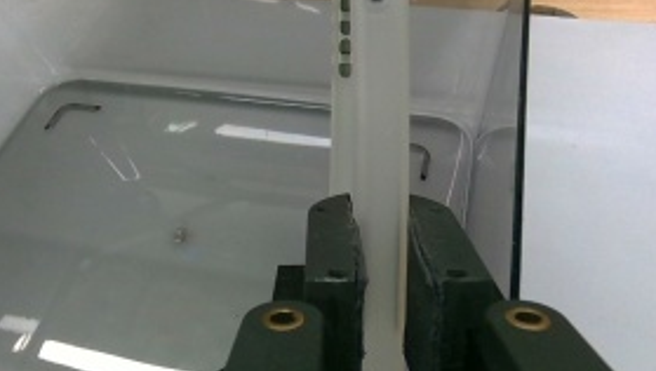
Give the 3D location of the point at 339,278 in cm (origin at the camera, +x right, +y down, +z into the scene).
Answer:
(0.2, 1.4, 7.6)

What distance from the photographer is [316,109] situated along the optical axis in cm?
24.6

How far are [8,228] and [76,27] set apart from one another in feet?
0.463

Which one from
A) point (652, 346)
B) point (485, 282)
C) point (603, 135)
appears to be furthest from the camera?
point (603, 135)

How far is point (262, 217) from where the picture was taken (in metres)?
0.213

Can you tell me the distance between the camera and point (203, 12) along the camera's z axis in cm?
30.1

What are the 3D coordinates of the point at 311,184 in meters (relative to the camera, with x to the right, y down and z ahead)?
(-0.007, 0.000, 0.221)

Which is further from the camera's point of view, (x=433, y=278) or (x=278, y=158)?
(x=278, y=158)

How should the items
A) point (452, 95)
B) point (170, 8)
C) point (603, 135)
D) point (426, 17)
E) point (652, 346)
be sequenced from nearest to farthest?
point (652, 346), point (603, 135), point (452, 95), point (426, 17), point (170, 8)

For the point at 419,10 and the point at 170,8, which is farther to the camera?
the point at 170,8

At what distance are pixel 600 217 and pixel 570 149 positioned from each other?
35mm

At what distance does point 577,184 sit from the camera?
0.209 metres

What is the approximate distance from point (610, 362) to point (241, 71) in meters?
0.209

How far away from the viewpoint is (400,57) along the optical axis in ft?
0.282

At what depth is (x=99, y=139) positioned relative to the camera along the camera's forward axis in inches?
9.82

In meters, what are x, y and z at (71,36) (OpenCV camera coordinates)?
(-0.149, -0.087, 0.302)

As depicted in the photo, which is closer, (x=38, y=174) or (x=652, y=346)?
(x=652, y=346)

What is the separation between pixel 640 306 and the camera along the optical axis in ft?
0.579

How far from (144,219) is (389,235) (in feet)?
0.517

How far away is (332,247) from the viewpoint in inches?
3.28

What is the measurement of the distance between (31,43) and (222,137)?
149mm

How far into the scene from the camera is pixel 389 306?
9.0 centimetres

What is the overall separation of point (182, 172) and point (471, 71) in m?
0.147
